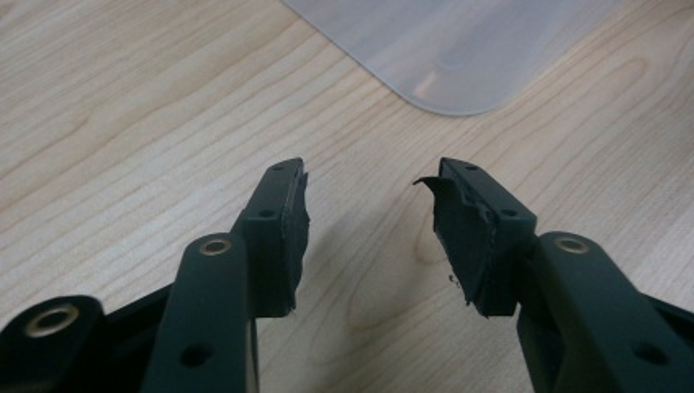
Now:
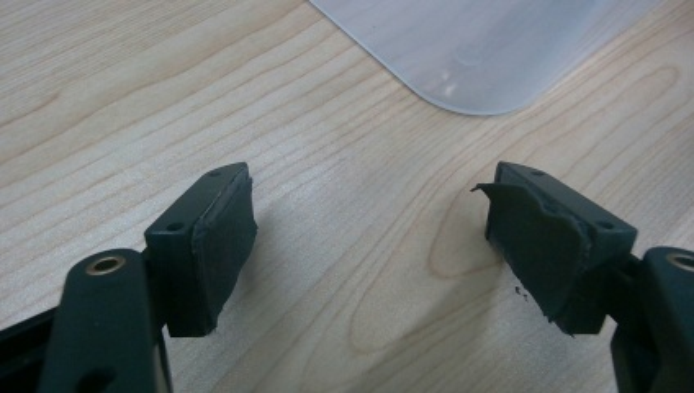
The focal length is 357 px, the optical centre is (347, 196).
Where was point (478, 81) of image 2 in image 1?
[459, 83]
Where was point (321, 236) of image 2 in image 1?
[321, 232]
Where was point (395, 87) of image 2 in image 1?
[383, 94]
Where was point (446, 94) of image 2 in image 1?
[429, 97]
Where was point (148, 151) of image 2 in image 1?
[167, 165]
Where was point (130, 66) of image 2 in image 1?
[146, 89]
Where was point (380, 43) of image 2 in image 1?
[368, 53]
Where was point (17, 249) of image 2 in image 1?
[66, 255]
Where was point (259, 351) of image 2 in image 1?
[272, 331]
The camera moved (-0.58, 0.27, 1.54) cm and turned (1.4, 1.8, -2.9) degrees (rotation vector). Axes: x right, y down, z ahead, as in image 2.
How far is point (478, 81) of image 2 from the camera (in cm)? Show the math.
Same point in image 1: (459, 83)
Lens distortion: small
With the camera's turn undone = (459, 83) rotated by (-1.4, -1.8, 2.9) degrees = (451, 99)
Parallax in x = 451 − 478 = -27 px
Pixels from centre = 451 − 347 = 104 px
Depth = (focal length × move right − pixels from centre × move ahead) / parallax = (357 × (-0.58) − 104 × 1.54) / (-27) = (-207.06 − 160.16) / (-27) = -367.22 / (-27) = 13.6 cm
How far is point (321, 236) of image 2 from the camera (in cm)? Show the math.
Same point in image 1: (321, 232)
Lens distortion: small
With the camera's turn undone = (321, 232) rotated by (-1.4, -1.8, 2.9) degrees = (308, 239)
Parallax in x = 308 − 321 = -13 px
Pixels from centre = 308 − 347 = -39 px
Depth = (focal length × move right − pixels from centre × move ahead) / parallax = (357 × (-0.58) − (-39) × 1.54) / (-13) = (-207.06 − (-60.06)) / (-13) = -147 / (-13) = 11.3 cm
